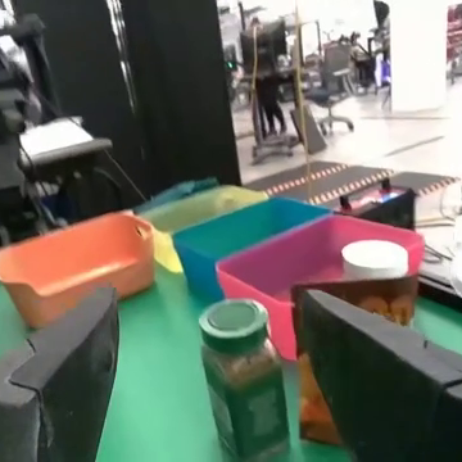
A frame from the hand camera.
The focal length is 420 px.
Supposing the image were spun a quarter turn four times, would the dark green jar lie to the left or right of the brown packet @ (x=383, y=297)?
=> left
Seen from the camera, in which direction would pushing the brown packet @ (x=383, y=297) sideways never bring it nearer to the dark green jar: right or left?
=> right
